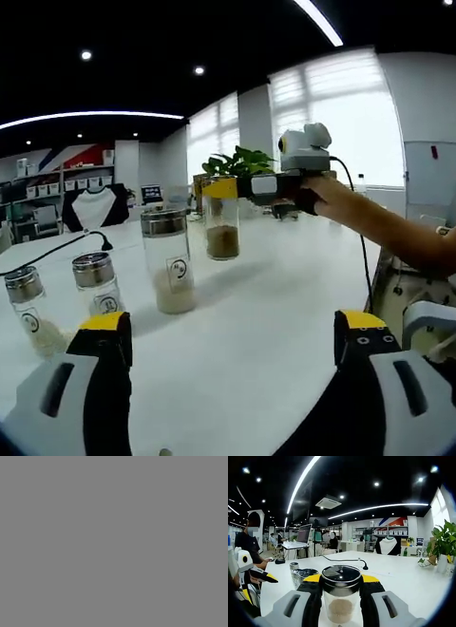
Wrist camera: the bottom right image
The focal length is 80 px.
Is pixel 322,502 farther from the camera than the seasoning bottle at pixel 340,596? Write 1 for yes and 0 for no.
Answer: 1
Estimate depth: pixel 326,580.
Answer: Estimated at 8.3 centimeters.
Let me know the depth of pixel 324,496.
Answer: 261.7 centimeters, roughly.
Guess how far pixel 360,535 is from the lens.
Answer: Pixel 360,535 sits about 572.3 centimeters away.
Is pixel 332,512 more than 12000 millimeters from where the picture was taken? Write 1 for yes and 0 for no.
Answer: 0
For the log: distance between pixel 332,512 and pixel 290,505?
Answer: Just about 291.0 centimeters.
